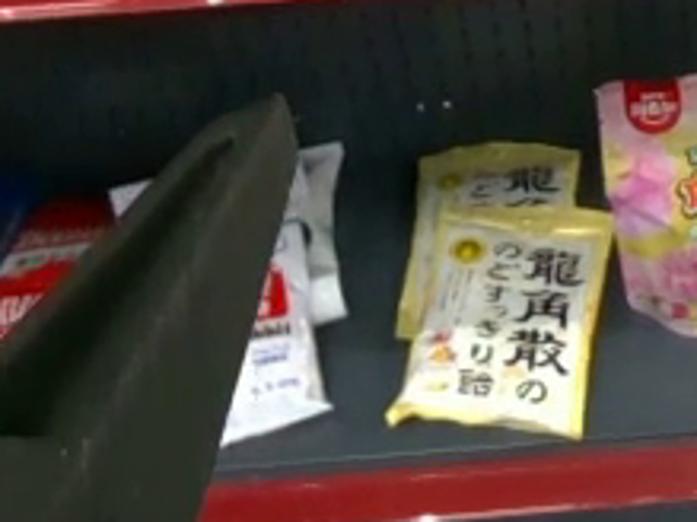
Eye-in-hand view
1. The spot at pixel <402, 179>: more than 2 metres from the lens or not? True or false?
False.
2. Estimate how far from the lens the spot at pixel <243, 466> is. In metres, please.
0.739 metres.
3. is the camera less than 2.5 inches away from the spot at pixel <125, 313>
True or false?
False.
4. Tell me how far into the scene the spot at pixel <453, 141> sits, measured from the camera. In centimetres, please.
88.7 centimetres.
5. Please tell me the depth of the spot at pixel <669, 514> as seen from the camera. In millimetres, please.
1070 millimetres.
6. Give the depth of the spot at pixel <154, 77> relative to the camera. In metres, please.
0.879 metres.
